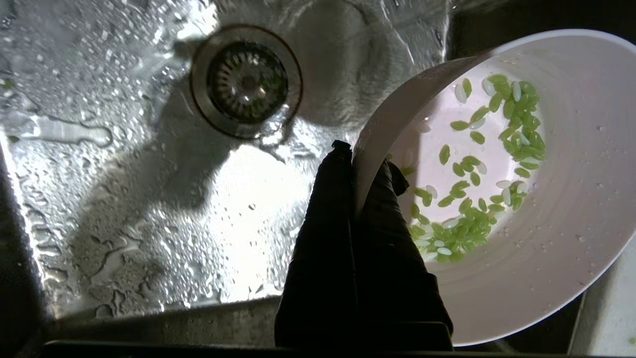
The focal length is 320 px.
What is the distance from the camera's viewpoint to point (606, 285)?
27.6 cm

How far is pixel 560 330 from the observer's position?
29.0 centimetres

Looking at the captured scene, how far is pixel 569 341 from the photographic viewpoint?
28.6 cm
